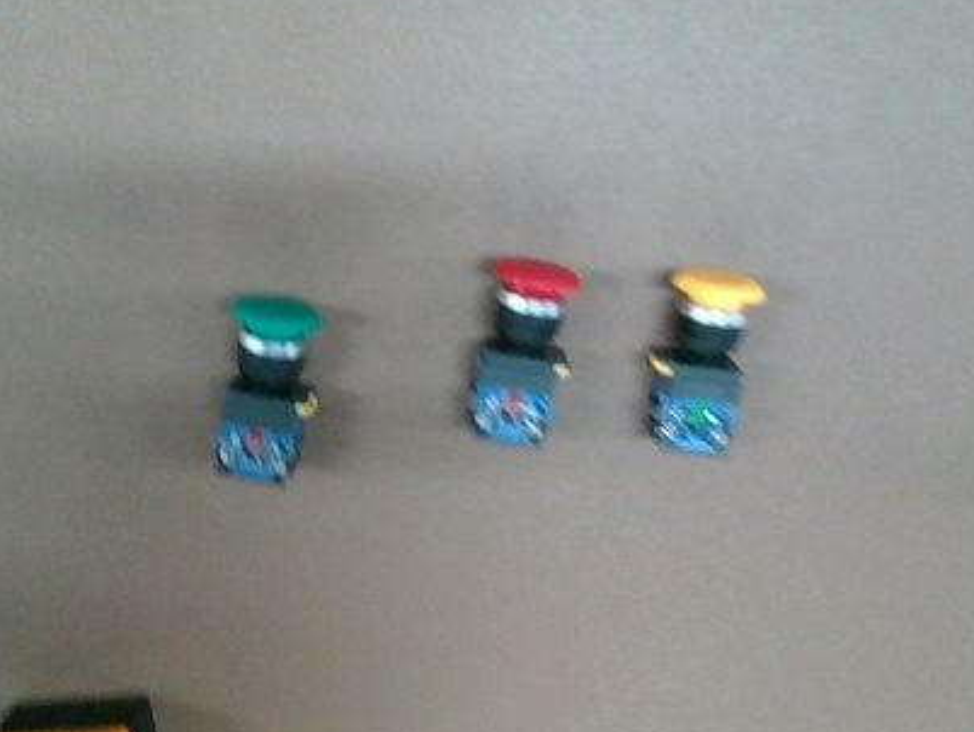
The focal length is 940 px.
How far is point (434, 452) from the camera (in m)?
0.44
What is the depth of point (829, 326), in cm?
42.9
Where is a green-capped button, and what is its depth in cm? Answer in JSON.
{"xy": [272, 316], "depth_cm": 39.4}
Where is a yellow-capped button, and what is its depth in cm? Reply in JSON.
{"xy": [715, 289], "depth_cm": 39.3}
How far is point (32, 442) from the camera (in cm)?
43.3
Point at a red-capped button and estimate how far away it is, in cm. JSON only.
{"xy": [526, 277], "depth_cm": 39.0}
